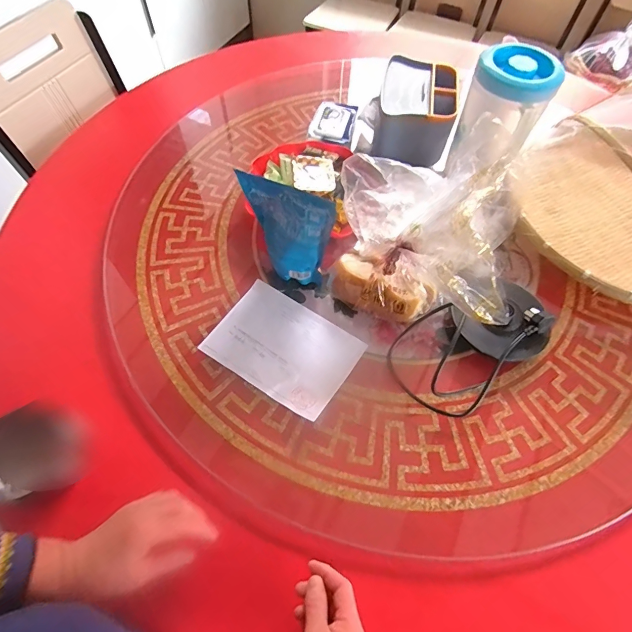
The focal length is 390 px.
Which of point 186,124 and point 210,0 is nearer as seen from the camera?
point 186,124

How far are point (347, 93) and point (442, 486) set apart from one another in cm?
95.4

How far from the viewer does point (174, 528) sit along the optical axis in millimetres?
402

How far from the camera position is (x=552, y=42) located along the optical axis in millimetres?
1846

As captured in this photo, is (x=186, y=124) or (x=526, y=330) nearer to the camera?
(x=526, y=330)

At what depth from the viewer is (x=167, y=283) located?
2.168 feet

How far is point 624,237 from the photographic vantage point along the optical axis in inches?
28.43

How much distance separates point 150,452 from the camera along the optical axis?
0.539 m

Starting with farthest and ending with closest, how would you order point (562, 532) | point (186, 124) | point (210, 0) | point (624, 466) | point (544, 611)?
point (210, 0)
point (186, 124)
point (624, 466)
point (562, 532)
point (544, 611)

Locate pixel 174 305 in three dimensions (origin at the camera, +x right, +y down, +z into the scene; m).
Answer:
(-0.234, -0.017, 0.645)

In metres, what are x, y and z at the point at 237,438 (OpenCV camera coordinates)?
(-0.109, 0.170, 0.542)

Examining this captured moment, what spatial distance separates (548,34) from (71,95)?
83.52 inches

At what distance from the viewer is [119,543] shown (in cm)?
37.7

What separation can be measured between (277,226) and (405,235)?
19.5 cm

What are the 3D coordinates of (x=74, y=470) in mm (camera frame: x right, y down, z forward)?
(-310, 199, 502)

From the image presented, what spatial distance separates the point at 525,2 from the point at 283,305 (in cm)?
219.1

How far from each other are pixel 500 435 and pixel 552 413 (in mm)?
87

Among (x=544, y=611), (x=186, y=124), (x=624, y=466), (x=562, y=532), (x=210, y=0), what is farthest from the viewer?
(x=210, y=0)

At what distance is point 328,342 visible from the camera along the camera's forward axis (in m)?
0.599

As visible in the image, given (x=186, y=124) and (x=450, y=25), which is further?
(x=450, y=25)

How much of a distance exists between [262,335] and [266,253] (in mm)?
149

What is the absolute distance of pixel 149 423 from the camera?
1.812 ft

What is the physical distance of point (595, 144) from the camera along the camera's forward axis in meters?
0.826
